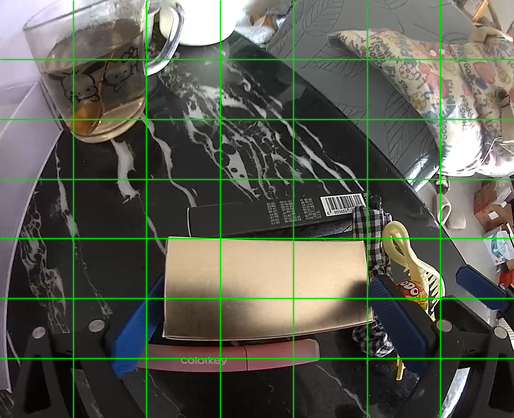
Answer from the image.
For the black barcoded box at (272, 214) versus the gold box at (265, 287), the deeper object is the black barcoded box.
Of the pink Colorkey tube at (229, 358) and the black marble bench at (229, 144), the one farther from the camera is the black marble bench.
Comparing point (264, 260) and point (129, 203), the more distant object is point (129, 203).
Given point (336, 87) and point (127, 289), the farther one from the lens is point (336, 87).
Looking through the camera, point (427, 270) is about 11.2 cm away.
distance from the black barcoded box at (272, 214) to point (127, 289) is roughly 9.5 cm
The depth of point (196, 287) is 9.2 cm.
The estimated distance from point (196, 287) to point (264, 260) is 3.2 cm.
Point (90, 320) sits 10.3 cm from the camera.
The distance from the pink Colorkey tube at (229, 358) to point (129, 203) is 11.1 cm.
